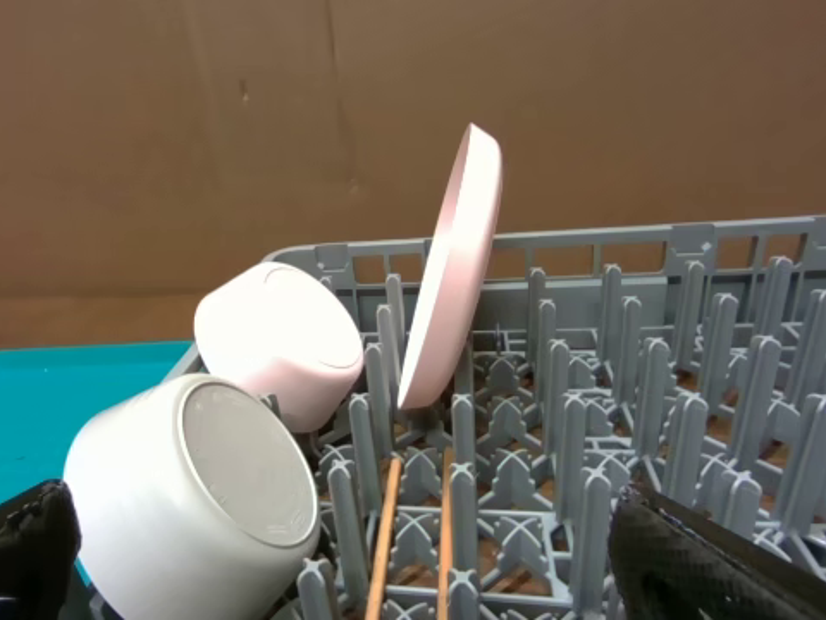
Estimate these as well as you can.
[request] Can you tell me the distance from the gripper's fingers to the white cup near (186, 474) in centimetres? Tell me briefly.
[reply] About 13.0 cm straight-line.
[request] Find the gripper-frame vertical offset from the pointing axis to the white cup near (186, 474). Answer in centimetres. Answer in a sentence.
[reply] Shift 7.2 cm down.
